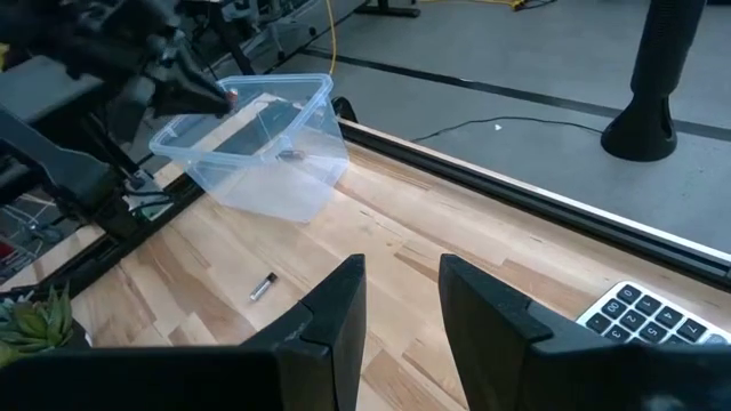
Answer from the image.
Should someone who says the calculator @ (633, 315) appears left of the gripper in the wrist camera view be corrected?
Yes
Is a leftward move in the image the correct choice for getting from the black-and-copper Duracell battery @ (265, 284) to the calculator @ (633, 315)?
No
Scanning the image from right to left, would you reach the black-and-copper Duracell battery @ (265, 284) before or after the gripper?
After
